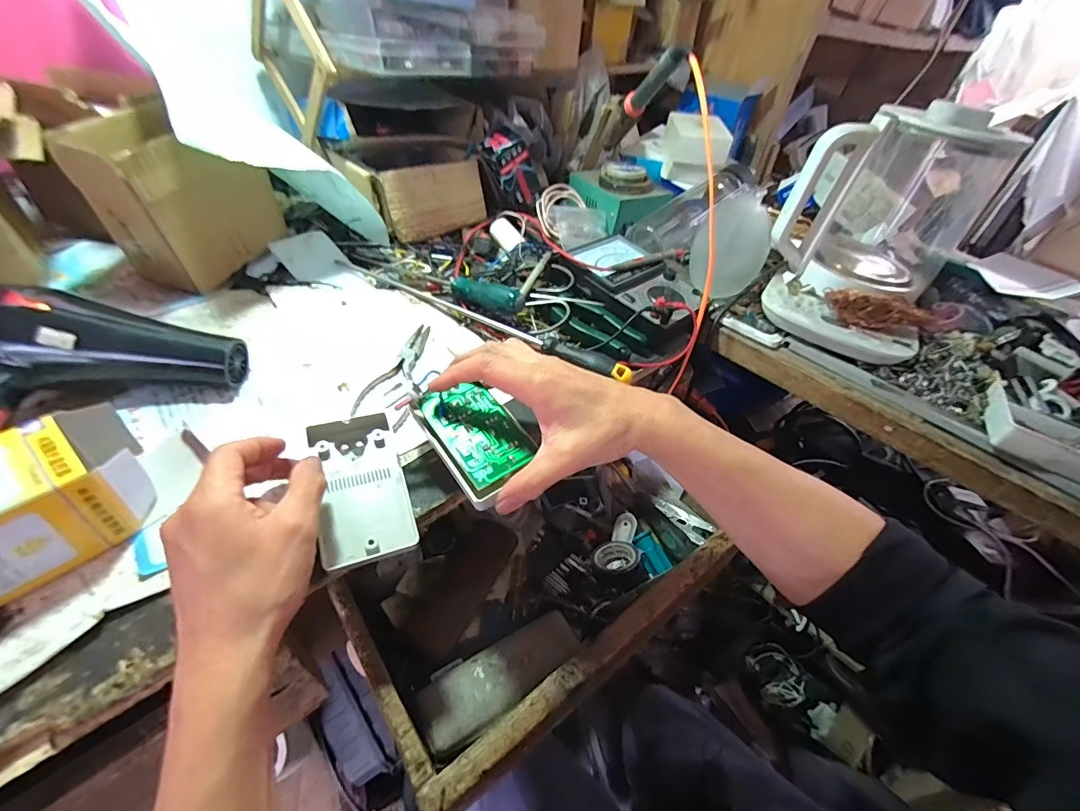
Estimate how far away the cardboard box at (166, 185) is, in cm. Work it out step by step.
Opposite edges: (78, 121), (215, 290)
Real size ≈ 23.9 cm
Apparent size = √((215 − 78)² + (290 − 121)²) = 218 px
Focal length ≈ 450 px
Distance = focal length × real size / apparent size = 450 × 23.9 / 218 = 49.3 cm
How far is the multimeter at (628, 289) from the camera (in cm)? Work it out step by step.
Opposite edges: (610, 236), (677, 350)
Real size ≈ 16.2 cm
Apparent size = √((677 − 610)² + (350 − 236)²) = 132 px
Distance = focal length × real size / apparent size = 450 × 16.2 / 132 = 55.2 cm
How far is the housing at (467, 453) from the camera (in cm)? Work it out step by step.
Opposite edges: (418, 397), (493, 505)
Real size ≈ 10.1 cm
Apparent size = √((493 − 418)² + (505 − 397)²) = 131 px
Distance = focal length × real size / apparent size = 450 × 10.1 / 131 = 34.7 cm
